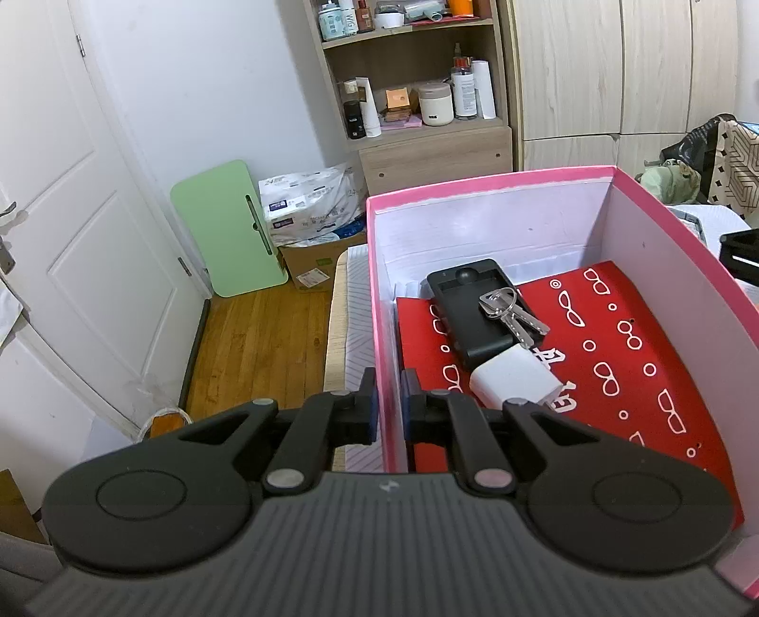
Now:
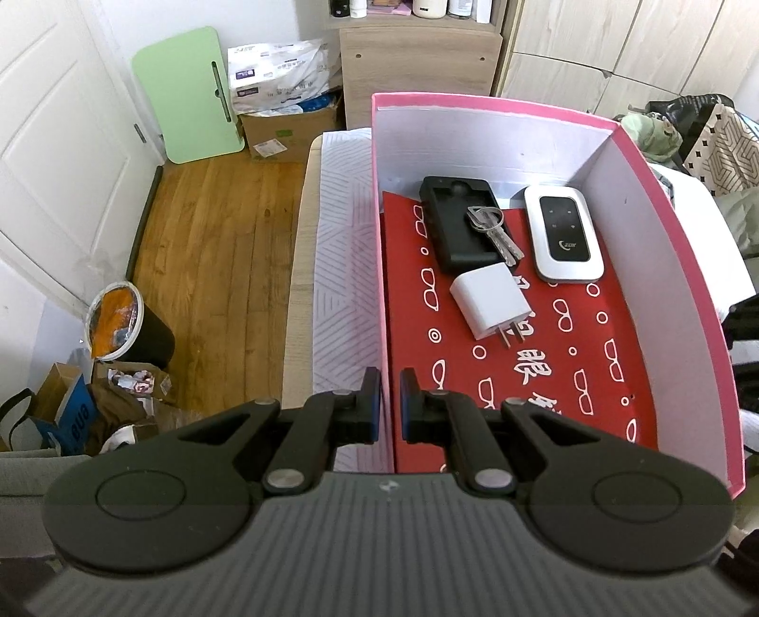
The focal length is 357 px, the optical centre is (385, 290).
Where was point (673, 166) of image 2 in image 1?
[697, 204]
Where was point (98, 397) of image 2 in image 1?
hidden
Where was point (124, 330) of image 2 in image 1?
hidden
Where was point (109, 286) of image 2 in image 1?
[160, 411]
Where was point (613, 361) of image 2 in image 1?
[670, 413]
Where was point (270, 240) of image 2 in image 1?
[321, 367]
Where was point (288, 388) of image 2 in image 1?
hidden
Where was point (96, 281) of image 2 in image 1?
[146, 404]
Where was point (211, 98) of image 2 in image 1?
[249, 232]
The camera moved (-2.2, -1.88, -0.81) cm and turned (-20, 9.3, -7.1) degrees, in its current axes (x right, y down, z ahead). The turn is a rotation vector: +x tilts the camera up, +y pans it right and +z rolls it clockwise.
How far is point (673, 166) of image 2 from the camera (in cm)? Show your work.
Same point in image 1: (697, 204)
Lens distortion: too large to triangulate
Estimated depth ≈ 75.3 cm
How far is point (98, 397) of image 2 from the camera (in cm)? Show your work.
Same point in image 1: hidden, so can't triangulate
Estimated depth ≈ 68.4 cm
